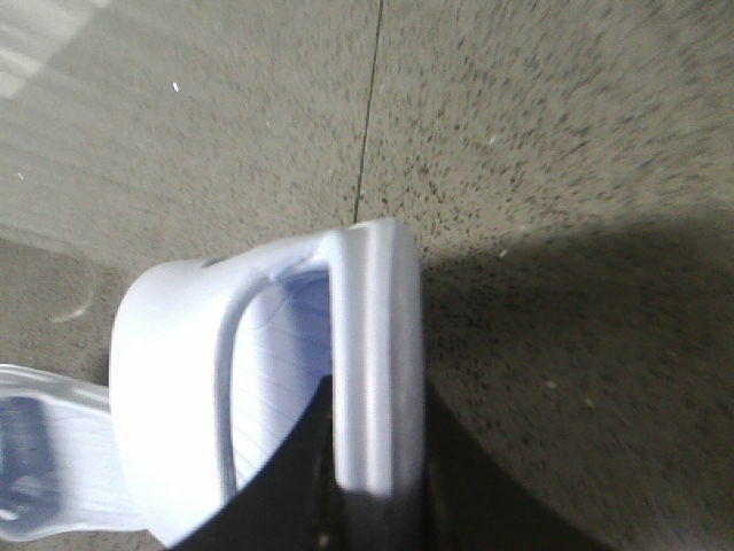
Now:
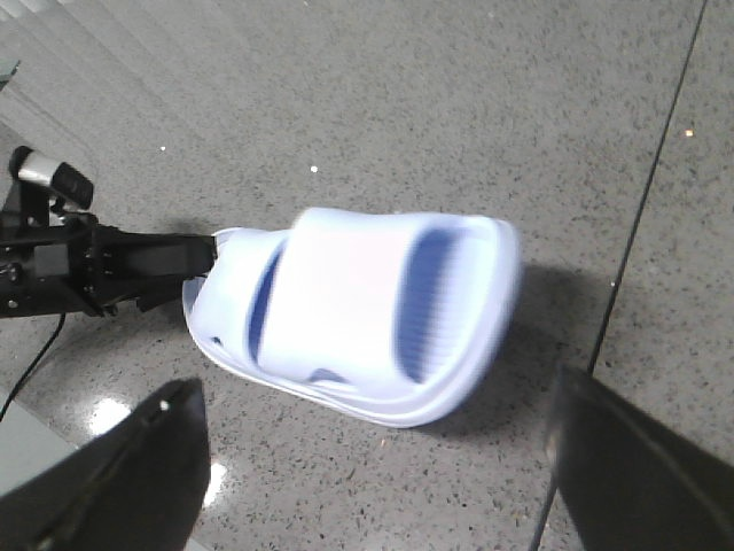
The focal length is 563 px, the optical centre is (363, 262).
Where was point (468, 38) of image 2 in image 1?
[222, 89]
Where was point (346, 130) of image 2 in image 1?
[151, 219]
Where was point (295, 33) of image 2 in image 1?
[111, 120]
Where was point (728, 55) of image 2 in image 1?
[404, 51]
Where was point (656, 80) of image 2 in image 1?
[353, 100]
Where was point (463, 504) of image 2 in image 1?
out of view
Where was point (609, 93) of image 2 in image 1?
[321, 126]
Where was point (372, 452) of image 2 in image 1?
out of view
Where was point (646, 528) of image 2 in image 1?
on the gripper
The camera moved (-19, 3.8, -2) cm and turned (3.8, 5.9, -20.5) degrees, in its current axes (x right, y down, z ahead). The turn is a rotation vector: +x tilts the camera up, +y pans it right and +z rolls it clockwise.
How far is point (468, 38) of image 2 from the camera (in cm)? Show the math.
In image 1: (222, 89)
Lens distortion: small
Without the rotation = (222, 89) rotated by (-3.8, -5.9, 20.5) degrees = (228, 76)
Disparity in x = 228 - 468 = -240 px
Pixels from centre = 228 - 363 = -135 px
Depth = (focal length * move right - pixels from centre * move ahead) / disparity = (563 * (-19) - (-135) * (-2)) / (-240) = (-10697 - 270) / (-240) = -10967 / (-240) = 45.7 cm
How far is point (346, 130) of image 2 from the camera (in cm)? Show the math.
In image 1: (151, 219)
Lens distortion: small
Without the rotation = (151, 219) rotated by (-3.8, -5.9, 20.5) degrees = (108, 170)
Disparity in x = 108 - 346 = -238 px
Pixels from centre = 108 - 363 = -255 px
Depth = (focal length * move right - pixels from centre * move ahead) / disparity = (563 * (-19) - (-255) * (-2)) / (-238) = (-10697 - 510) / (-238) = -11207 / (-238) = 47.1 cm
